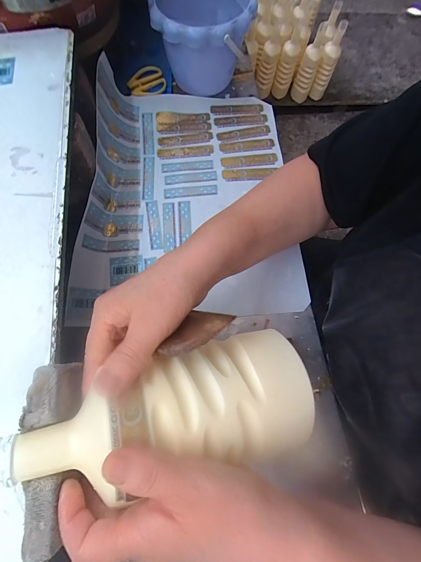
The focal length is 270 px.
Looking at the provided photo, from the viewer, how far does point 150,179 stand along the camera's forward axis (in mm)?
423

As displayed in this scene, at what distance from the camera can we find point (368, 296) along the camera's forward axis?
0.24 m

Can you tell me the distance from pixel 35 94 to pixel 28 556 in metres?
0.42

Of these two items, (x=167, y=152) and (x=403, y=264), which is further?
(x=167, y=152)

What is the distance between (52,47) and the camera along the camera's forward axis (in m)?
0.32

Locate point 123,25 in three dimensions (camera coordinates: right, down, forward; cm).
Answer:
(-14.8, -43.0, 45.8)

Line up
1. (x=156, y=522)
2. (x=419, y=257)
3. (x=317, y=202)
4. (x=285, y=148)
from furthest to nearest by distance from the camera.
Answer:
(x=285, y=148) → (x=317, y=202) → (x=419, y=257) → (x=156, y=522)

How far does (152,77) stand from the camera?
1.519 feet

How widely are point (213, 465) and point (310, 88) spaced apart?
1.54 m

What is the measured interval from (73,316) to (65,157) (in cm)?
18.6

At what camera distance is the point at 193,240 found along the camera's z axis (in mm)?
220

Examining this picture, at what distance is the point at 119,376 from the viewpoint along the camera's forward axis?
0.17m

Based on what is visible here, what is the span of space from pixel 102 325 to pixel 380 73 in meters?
1.88

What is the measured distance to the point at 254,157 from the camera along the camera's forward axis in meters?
0.44

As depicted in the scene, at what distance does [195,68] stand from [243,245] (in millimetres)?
363

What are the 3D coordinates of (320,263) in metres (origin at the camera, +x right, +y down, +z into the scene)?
(0.176, -0.026, 0.434)

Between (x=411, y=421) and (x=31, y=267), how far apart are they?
1.147 ft

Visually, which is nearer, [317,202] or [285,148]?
[317,202]

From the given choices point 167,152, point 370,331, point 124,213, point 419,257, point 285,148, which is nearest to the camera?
point 419,257

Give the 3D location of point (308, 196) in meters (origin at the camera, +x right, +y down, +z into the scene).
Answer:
(0.098, -0.084, 0.274)

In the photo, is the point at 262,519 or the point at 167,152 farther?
the point at 167,152

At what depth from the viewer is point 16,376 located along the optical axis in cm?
21.4

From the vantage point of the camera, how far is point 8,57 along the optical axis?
31.4 centimetres
